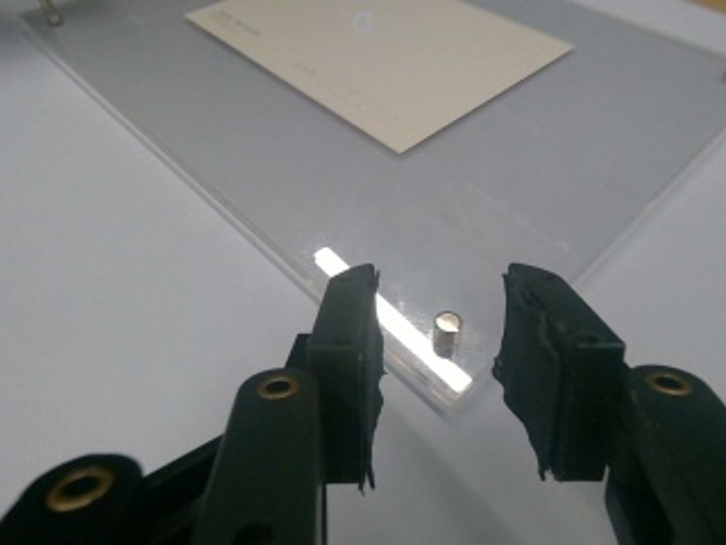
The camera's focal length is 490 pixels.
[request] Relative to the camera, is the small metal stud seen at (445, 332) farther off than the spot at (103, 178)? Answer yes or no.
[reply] no
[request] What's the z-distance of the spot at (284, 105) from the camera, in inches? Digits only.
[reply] 9.4
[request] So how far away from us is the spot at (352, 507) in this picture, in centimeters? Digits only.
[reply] 12.5
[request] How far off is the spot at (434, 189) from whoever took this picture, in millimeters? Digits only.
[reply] 197
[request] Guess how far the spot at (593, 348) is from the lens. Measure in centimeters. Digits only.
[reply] 6.7
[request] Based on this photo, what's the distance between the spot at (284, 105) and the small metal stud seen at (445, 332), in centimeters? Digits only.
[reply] 14.7
